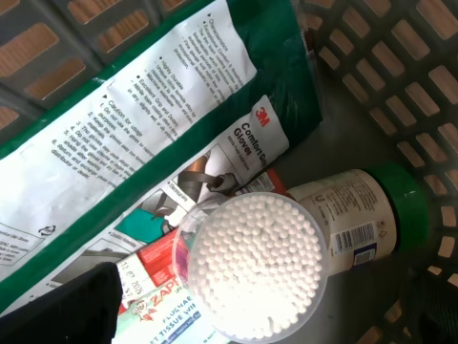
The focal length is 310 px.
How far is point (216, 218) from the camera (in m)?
0.160
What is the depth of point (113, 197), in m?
0.185
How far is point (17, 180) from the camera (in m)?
0.148
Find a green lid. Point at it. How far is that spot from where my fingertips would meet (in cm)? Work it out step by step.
Where the fingertips would meet: at (254, 282), depth ≈ 9.5 cm
Green lid: at (399, 184), depth ≈ 21.1 cm
Ahead = object depth − fingertip depth = 21.1 − 9.5 = 11.6 cm
Right of the fingertips ≈ 9.8 cm
Down from the fingertips ≈ -2.5 cm
Straight-line distance = √(ahead² + right² + down²) = √(11.6² + 9.8² + (-2.5)²) = 15.4 cm
